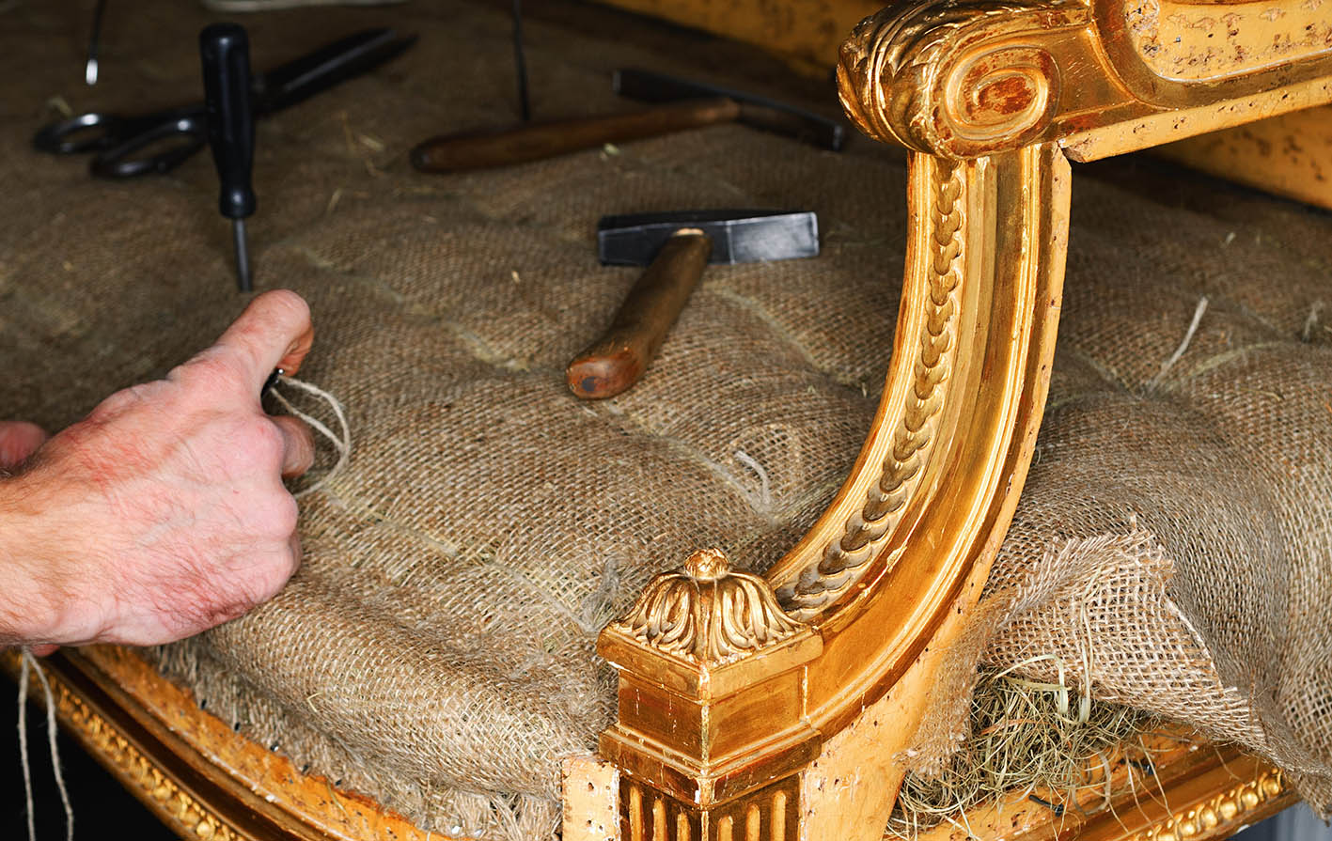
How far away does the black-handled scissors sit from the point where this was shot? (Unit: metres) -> Maybe 1.30 m.
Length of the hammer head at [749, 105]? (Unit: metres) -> Around 0.14 m, longest side.
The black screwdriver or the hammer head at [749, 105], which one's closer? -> Looks like the black screwdriver.
